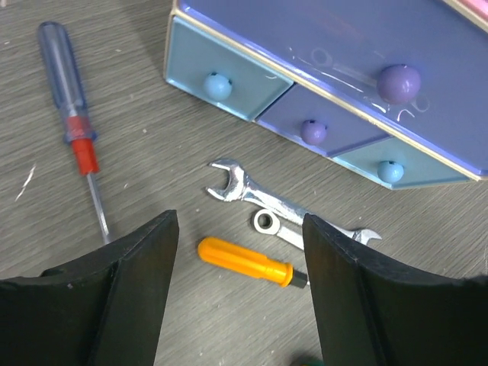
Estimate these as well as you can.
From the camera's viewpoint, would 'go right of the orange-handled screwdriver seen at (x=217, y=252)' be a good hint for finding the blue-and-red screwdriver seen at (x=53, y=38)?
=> no
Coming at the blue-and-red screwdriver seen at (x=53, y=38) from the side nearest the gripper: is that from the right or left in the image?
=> right
